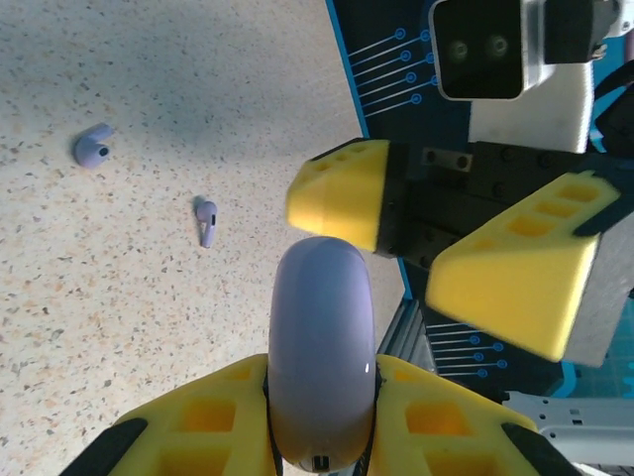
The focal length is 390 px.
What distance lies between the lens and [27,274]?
172 millimetres

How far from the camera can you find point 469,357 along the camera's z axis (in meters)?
0.749

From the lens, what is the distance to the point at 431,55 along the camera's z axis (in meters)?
0.637

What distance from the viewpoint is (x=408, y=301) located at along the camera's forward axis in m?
0.734

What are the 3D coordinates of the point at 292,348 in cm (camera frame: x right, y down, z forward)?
(-0.4, 1.9, 6.7)

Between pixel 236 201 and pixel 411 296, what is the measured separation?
0.517 meters

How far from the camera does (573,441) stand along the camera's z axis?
0.367 metres

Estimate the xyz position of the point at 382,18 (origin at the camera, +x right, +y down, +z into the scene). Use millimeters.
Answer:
(112, -372, 650)

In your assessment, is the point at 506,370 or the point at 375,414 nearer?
the point at 375,414

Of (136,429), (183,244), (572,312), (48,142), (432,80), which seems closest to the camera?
(136,429)

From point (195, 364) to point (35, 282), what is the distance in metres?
0.108

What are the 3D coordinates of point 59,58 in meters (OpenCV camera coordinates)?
(-0.138, -0.096, 0.205)

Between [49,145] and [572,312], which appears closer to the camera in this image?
[572,312]

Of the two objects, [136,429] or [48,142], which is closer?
[136,429]

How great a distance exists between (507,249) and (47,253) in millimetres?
196

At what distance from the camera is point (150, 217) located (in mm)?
238

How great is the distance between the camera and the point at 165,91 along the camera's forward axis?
0.886 feet

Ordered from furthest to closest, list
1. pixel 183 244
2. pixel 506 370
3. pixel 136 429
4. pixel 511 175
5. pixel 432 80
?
1. pixel 506 370
2. pixel 432 80
3. pixel 183 244
4. pixel 511 175
5. pixel 136 429

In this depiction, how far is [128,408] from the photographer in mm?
202

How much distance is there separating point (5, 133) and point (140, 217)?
0.076m

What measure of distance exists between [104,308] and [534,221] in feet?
0.659

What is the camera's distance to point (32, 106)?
0.188 metres
